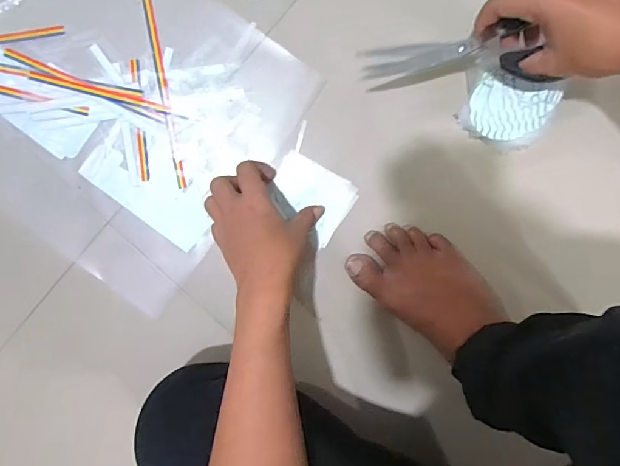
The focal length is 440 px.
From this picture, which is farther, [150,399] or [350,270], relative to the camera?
[350,270]

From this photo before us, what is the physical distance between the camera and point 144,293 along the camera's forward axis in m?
0.54

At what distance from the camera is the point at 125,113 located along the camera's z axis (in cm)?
50.7

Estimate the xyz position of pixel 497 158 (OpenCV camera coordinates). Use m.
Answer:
(0.213, -0.085, 0.513)

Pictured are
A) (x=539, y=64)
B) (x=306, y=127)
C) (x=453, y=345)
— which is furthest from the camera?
(x=306, y=127)

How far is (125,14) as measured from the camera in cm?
49.3

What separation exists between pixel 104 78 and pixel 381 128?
33.0 cm

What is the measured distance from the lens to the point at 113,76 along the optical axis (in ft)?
1.65

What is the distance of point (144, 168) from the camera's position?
0.52 metres

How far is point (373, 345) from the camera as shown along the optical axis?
1.741 feet

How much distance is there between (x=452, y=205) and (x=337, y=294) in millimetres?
172

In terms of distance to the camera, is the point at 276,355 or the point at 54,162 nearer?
the point at 276,355

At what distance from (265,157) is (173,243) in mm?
152

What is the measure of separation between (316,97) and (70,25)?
304mm

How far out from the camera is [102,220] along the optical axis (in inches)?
21.03

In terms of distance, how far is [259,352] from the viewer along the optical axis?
14.51 inches

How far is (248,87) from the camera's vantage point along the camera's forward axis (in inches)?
19.90

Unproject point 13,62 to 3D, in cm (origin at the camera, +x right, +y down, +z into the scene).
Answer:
(-35.8, -20.5, 50.6)

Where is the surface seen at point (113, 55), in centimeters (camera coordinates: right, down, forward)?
(-23.1, -20.9, 50.0)

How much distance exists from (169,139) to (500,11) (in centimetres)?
36.8

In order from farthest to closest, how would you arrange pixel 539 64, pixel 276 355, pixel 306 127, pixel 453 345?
pixel 306 127 > pixel 453 345 > pixel 539 64 > pixel 276 355

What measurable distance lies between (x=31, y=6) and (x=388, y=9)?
0.42 metres

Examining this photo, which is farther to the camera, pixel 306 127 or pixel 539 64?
pixel 306 127
